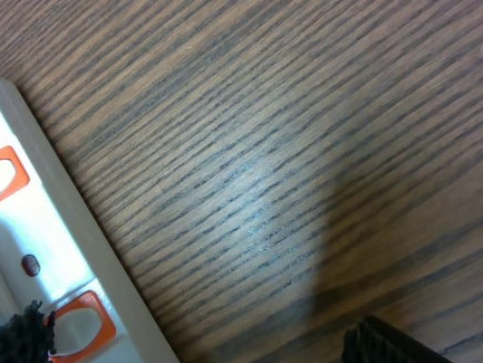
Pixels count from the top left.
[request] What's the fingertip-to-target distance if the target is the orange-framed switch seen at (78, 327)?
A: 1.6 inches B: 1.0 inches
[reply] A
